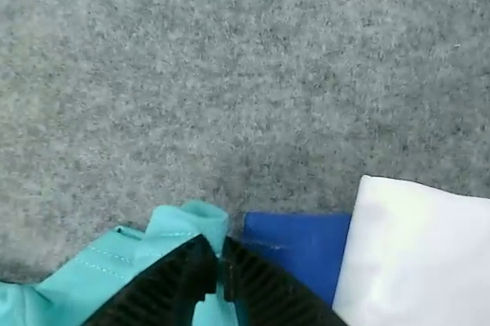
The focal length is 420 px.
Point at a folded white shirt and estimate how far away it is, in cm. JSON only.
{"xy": [442, 290], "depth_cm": 15.3}
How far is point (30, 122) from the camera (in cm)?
17.2
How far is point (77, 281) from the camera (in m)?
0.16
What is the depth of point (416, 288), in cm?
15.3
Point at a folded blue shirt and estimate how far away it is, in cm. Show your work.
Position in the image: (294, 247)
Edges: (242, 240), (341, 260)
Size in the image = sqrt((341 - 242)^2 + (260 - 240)^2) = 101 px
Real size ≈ 4.0 cm
Depth = focal length * real size / size in the image = 420 * 4.0 / 101 = 16.6 cm
